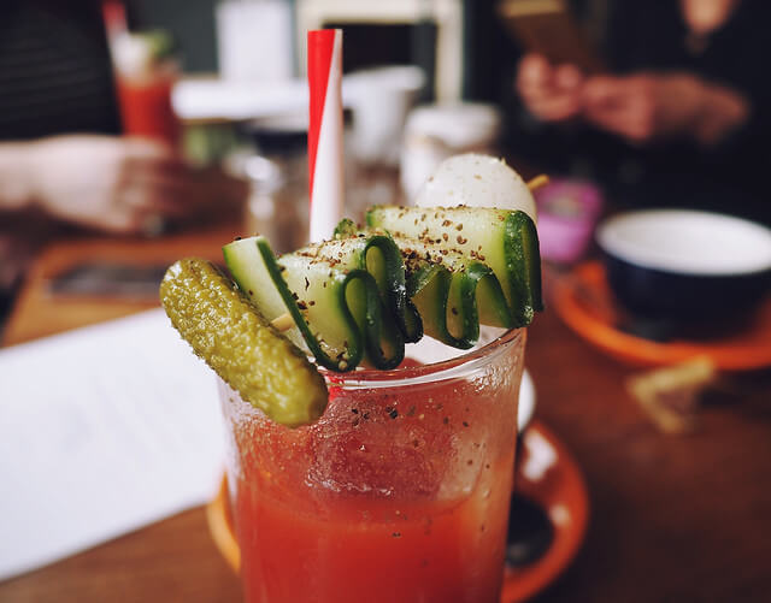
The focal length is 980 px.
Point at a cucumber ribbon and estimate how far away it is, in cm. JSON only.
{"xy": [389, 288], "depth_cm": 22.0}
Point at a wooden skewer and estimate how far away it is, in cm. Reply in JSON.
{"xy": [288, 320], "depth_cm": 21.9}
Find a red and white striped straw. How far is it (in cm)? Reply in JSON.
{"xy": [325, 132], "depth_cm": 25.2}
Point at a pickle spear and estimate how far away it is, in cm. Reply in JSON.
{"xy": [241, 343], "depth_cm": 21.6}
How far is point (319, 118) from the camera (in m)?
0.25
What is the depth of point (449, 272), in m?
0.23
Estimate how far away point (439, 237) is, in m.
0.24
